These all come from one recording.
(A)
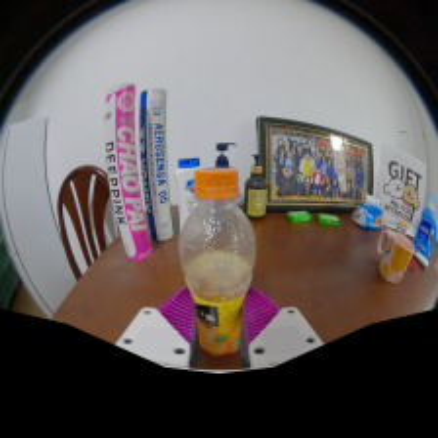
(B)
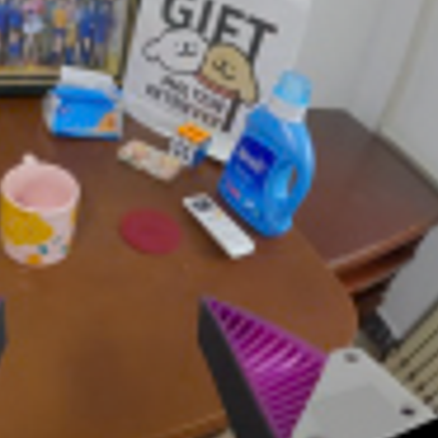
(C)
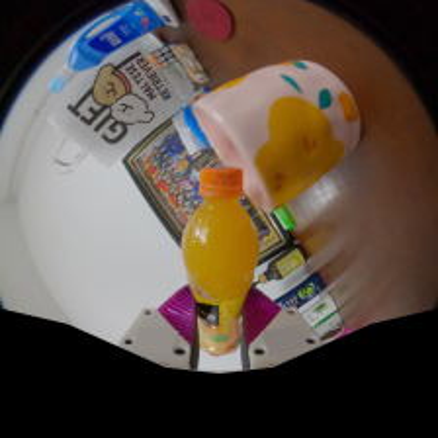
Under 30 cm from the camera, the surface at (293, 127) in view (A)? No
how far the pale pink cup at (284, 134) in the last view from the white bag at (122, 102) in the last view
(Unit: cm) About 44.8 cm
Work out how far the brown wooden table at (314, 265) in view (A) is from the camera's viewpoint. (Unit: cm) About 33.3 cm
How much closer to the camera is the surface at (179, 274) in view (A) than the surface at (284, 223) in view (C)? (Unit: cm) 13.3 cm
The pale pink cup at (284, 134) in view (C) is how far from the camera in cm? About 6.7 cm
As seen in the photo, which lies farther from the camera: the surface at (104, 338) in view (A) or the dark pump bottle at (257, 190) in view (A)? The dark pump bottle at (257, 190) in view (A)
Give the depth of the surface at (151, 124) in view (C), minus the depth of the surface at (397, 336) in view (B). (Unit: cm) -116.0 cm
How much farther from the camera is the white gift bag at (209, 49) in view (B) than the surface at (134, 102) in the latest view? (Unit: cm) 37.5 cm
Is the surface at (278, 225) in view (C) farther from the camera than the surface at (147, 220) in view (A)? Yes
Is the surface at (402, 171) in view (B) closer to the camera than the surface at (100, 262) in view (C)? No
